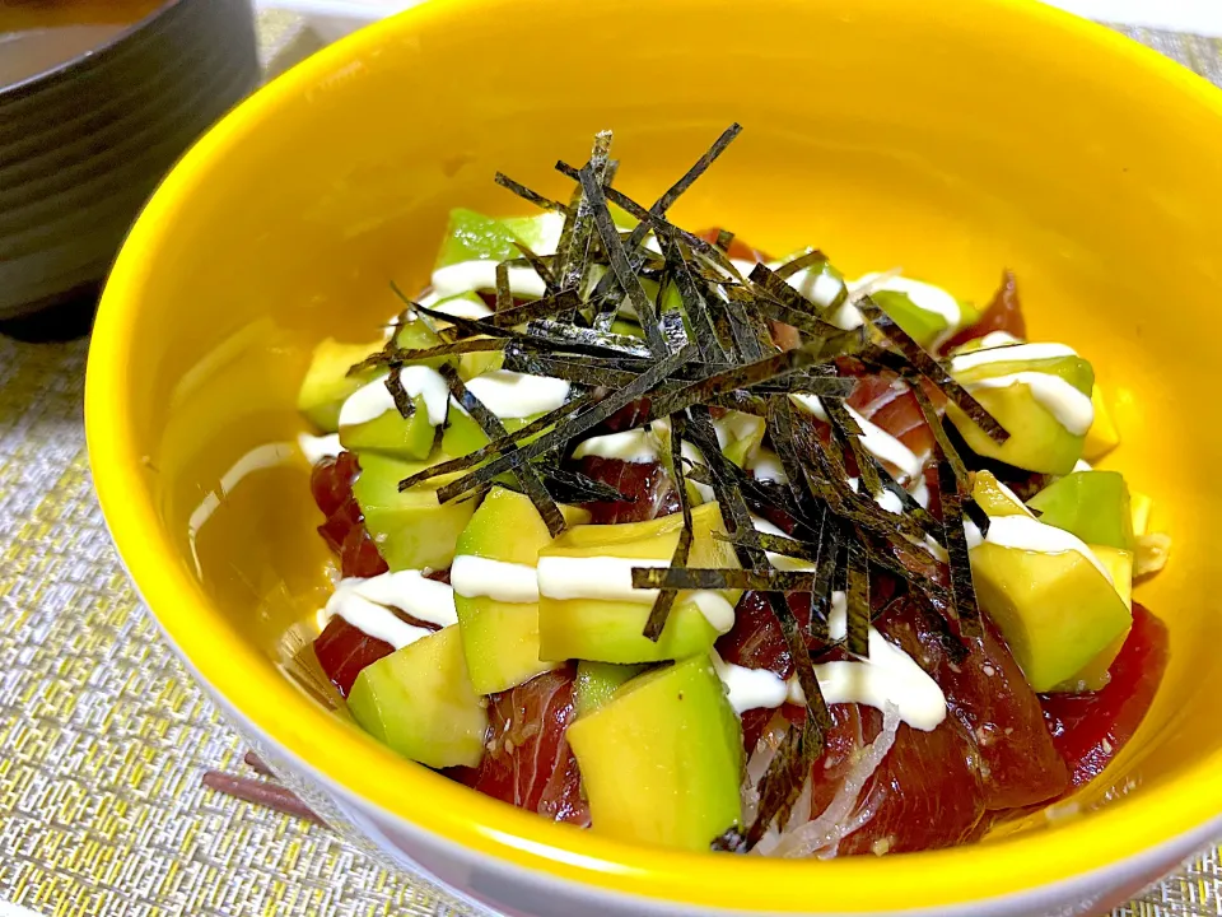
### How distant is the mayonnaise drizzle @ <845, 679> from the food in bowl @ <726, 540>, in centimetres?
2.3 centimetres

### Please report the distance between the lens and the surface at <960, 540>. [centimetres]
19.1 centimetres

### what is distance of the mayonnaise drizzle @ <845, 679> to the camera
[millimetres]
184 millimetres

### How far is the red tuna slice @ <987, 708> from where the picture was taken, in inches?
7.4 inches

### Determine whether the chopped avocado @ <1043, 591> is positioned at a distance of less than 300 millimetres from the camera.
Yes

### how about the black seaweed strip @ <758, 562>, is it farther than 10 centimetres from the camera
Yes

